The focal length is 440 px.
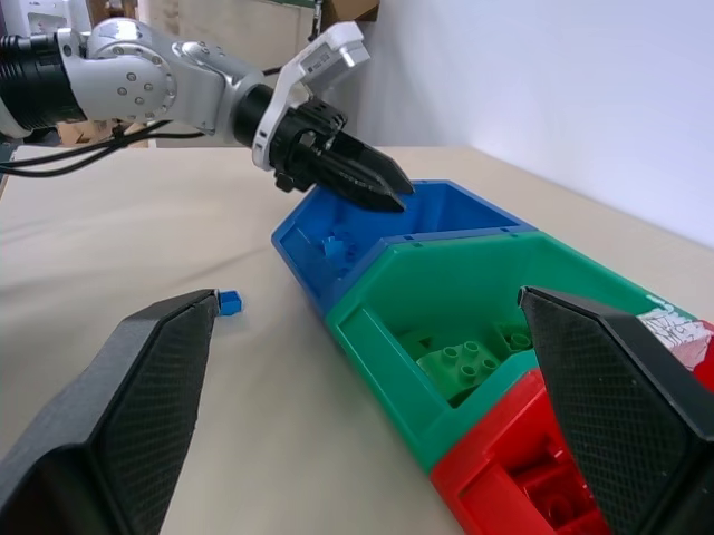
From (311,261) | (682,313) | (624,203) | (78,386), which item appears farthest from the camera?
(624,203)

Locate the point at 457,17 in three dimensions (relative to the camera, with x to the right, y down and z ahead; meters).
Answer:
(0.219, -0.507, 0.894)

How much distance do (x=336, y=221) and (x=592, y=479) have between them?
12.18 inches

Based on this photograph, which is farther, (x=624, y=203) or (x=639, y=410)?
(x=624, y=203)

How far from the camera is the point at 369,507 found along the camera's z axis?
0.196 metres

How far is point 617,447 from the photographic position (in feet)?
0.224

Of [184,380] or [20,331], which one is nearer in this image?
[184,380]

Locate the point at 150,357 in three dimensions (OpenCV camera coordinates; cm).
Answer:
(-3.1, 1.4, 6.8)

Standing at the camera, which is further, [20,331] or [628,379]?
[20,331]

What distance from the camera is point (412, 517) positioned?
7.63 inches

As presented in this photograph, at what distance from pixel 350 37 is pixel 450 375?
214 mm

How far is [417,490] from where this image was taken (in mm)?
207

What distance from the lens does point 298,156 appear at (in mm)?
308

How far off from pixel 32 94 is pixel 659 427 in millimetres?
339

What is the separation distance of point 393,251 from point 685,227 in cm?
56.1

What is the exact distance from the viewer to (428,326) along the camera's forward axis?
0.306m

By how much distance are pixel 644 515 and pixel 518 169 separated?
32.23 inches

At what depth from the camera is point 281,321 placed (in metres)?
0.313

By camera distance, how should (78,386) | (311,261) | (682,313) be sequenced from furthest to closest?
1. (311,261)
2. (682,313)
3. (78,386)

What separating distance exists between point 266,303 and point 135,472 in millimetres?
268

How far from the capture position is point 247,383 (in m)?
0.256

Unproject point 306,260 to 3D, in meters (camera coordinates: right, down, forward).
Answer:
(-0.032, -0.004, 0.322)

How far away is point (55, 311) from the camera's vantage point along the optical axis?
0.953 ft
